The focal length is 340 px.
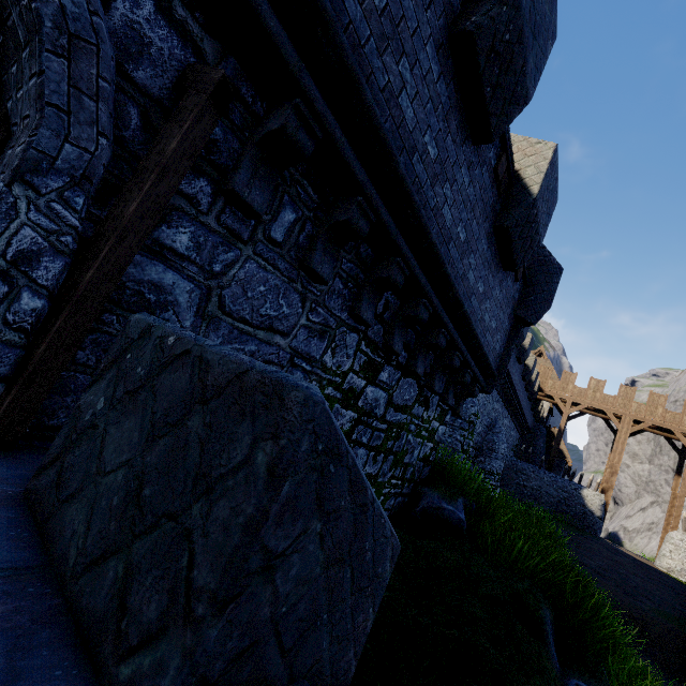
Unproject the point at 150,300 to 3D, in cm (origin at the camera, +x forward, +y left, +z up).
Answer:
(239, 134, 30)

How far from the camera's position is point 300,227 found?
3270mm

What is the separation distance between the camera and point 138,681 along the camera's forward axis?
2.93ft

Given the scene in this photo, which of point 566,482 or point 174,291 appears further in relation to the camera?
point 566,482

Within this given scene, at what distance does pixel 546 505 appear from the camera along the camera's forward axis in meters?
27.1

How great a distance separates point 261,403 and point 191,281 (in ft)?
6.14

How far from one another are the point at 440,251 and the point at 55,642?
4.51 m

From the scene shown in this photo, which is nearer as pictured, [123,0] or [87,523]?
[87,523]

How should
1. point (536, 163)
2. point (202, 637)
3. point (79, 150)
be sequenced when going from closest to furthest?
point (202, 637), point (79, 150), point (536, 163)

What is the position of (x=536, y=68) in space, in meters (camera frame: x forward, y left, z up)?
(4.26, -2.40, 3.41)

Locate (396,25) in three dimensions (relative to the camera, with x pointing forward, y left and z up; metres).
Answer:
(2.93, -0.45, 2.72)

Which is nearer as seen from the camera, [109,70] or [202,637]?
[202,637]

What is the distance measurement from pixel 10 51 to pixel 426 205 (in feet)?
11.7

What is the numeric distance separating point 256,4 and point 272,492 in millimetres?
2729

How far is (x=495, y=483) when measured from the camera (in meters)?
22.9

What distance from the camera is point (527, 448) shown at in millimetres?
36906

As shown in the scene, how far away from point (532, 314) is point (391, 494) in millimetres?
5536

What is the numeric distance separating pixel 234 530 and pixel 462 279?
5.19m

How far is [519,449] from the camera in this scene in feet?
120

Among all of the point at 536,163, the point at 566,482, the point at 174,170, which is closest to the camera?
the point at 174,170

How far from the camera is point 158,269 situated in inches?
93.8

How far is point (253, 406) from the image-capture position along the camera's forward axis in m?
1.08

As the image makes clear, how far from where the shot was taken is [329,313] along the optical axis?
388cm
